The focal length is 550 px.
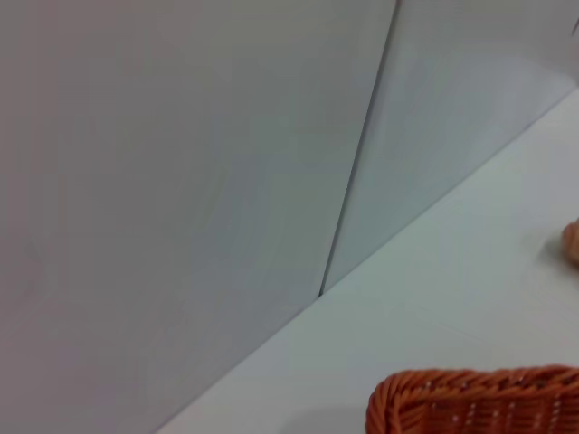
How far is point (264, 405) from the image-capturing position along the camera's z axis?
1.112 feet

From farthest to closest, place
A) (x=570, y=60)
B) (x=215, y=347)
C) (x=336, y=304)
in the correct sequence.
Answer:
(x=570, y=60)
(x=336, y=304)
(x=215, y=347)

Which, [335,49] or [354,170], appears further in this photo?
[354,170]

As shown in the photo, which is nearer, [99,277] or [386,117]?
[99,277]

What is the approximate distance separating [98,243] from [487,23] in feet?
0.99

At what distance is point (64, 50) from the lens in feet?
0.50

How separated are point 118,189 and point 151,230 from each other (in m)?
0.03

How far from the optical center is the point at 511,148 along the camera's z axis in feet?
1.96

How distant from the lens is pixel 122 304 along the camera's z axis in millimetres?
231

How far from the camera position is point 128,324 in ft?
0.79

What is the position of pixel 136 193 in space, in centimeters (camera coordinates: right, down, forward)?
(-5.4, -1.0, 20.2)

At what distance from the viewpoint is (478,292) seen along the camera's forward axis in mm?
431

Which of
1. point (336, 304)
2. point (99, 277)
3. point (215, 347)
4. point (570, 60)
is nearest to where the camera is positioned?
point (99, 277)

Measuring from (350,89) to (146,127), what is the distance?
127 mm

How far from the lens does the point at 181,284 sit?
25.6cm

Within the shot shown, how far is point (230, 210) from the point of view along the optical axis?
254 mm

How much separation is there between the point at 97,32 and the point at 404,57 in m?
0.20

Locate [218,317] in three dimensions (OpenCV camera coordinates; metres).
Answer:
(-0.035, 0.054, 0.301)

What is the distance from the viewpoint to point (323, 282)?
0.40m

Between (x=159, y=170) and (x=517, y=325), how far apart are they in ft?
1.03

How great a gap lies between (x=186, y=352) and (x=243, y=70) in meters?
0.16

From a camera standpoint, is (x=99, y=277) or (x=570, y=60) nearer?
(x=99, y=277)

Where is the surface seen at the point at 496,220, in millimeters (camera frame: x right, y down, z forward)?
(192, 1, 502)
